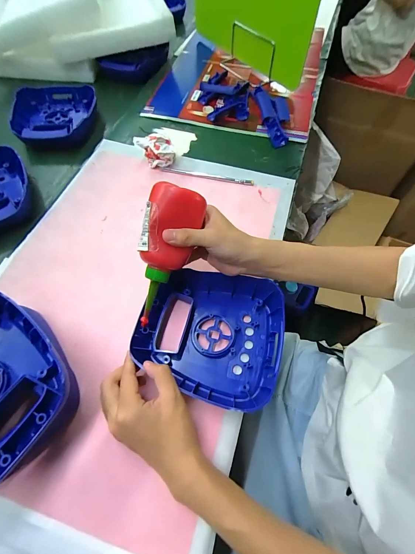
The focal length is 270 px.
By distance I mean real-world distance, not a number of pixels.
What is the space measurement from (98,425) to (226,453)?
15.2 centimetres

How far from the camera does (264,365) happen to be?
343 mm

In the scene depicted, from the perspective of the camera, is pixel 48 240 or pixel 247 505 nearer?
pixel 247 505

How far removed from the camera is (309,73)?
2.426 feet

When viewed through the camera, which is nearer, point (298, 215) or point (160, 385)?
point (160, 385)

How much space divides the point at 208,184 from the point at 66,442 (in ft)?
1.488

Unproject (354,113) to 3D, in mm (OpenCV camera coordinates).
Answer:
(548, -607, 1038)

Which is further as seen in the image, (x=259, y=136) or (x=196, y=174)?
(x=259, y=136)

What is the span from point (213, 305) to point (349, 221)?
0.898m

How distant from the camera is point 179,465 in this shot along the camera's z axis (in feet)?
0.833

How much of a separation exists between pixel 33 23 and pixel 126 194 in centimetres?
43.2

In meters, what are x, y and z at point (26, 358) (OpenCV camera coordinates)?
(-0.201, 0.091, 0.299)

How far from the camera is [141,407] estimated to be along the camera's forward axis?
0.266m

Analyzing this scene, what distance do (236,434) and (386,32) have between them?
161.6cm

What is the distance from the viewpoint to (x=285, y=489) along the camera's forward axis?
1.230 feet

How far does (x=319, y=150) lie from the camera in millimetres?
970

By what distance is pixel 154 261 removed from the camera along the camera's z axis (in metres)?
0.320

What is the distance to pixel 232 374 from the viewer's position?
13.33 inches

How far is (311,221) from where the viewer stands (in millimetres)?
1121

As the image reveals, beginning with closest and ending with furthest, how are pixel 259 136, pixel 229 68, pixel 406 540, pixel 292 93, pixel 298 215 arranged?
pixel 406 540
pixel 259 136
pixel 292 93
pixel 229 68
pixel 298 215

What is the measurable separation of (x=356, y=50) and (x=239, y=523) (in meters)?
1.664

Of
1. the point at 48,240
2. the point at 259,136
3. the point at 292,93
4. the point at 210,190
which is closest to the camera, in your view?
the point at 48,240

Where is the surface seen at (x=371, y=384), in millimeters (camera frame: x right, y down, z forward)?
(225, 148, 372)
